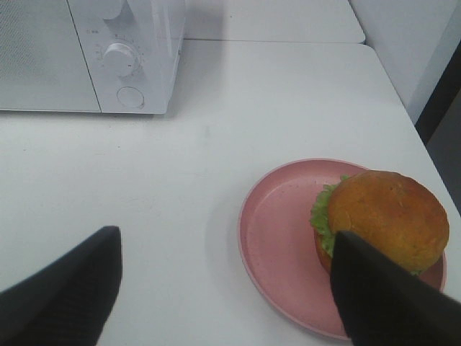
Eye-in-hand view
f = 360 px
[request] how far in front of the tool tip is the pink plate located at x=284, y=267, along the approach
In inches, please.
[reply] About 8.2 inches.
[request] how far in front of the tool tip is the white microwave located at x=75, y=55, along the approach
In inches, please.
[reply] About 14.4 inches.
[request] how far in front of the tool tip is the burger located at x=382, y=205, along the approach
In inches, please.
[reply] About 7.1 inches.
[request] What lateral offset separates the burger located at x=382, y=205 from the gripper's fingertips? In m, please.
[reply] Right: 0.129 metres.
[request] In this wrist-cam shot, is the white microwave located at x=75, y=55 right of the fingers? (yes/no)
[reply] No.
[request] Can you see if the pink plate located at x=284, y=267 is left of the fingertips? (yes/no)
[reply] No.
